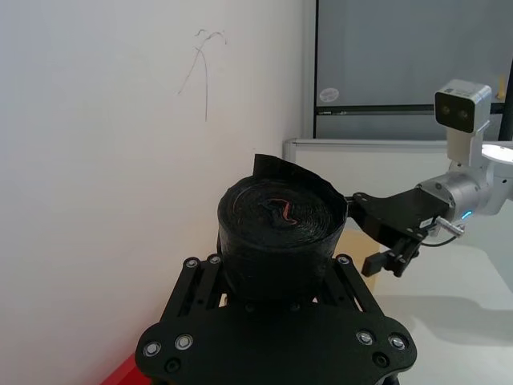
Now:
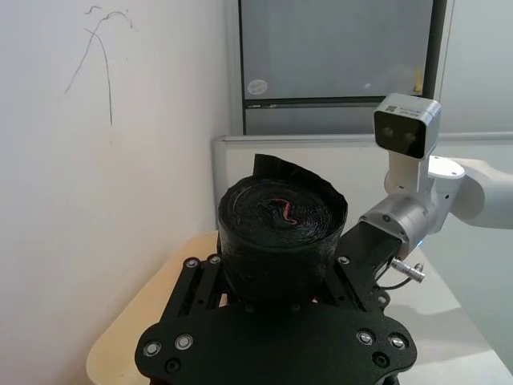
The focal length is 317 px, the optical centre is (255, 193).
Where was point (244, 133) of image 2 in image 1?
[314, 137]
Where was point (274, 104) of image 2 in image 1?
[345, 111]
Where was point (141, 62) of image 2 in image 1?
[231, 72]
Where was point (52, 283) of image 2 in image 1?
[160, 237]
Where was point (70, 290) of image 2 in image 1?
[171, 246]
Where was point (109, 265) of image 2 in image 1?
[197, 234]
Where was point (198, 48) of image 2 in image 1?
[277, 60]
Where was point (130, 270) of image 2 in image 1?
[211, 242]
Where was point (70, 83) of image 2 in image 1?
[182, 88]
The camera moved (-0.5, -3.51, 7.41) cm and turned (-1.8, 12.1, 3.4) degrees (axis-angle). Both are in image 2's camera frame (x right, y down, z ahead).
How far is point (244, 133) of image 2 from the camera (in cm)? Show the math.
Match in image 1: (314, 137)
Lens distortion: small
With the camera's turn undone = (314, 137) rotated by (1.8, -12.1, -3.4) degrees = (243, 126)
Parallax in y = 126 - 133 = -7 px, too small to triangulate
Estimated depth ~ 112.0 cm
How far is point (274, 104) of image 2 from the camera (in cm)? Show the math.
Match in image 1: (345, 111)
Lens distortion: small
With the camera's turn undone = (345, 111) rotated by (1.8, -12.1, -3.4) degrees = (271, 100)
Parallax in y = 100 - 104 = -4 px, too small to triangulate
Estimated depth ~ 108.6 cm
